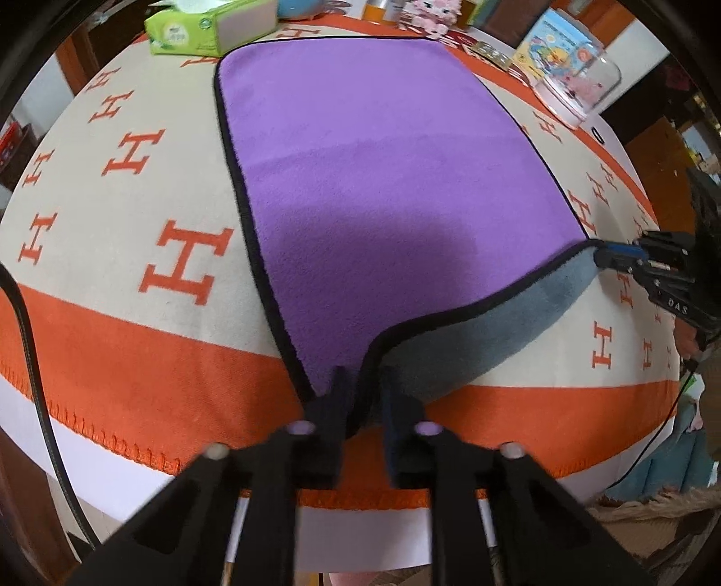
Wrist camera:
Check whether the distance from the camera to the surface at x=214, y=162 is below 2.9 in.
Nope.
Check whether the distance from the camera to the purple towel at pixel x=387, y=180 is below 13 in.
Yep.
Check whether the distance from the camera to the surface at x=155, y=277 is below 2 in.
Nope.
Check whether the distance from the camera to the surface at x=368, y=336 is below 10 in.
Yep.
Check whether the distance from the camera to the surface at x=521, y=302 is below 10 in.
Yep.
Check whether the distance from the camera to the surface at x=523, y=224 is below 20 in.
Yep.
